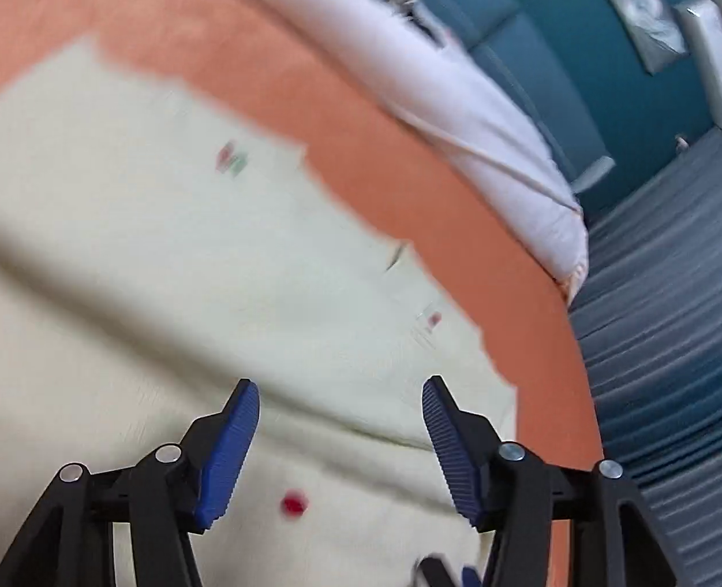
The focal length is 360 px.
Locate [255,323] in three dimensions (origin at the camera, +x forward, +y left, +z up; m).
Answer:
(0.173, 0.053, -0.015)

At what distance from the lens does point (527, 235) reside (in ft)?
3.108

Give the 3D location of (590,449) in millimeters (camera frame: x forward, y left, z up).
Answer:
(696, -584, -391)

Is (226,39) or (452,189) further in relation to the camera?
(452,189)

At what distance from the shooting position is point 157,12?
244mm

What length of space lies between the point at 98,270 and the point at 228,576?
138 millimetres

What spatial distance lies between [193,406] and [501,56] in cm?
158.2

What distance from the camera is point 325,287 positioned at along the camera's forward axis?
0.742 ft

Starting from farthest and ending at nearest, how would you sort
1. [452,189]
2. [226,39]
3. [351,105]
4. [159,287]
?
[452,189]
[351,105]
[226,39]
[159,287]

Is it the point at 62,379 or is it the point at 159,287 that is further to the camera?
the point at 159,287

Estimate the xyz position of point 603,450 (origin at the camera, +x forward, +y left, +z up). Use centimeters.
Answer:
(109.1, -99.8, -63.2)

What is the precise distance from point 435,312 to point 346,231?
0.367ft

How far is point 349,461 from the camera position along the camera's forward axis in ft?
0.571

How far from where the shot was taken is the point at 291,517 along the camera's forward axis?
0.135 meters

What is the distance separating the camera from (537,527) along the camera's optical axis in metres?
0.049

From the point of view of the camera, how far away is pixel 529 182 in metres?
0.861

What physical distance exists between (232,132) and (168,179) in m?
0.080

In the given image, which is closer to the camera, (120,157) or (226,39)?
(120,157)

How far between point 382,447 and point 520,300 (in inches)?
22.93

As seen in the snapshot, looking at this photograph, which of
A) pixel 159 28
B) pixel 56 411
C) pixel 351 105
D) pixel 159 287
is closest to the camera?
pixel 56 411

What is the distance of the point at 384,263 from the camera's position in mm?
295

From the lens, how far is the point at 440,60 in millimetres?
591

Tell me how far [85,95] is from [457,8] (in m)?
1.433
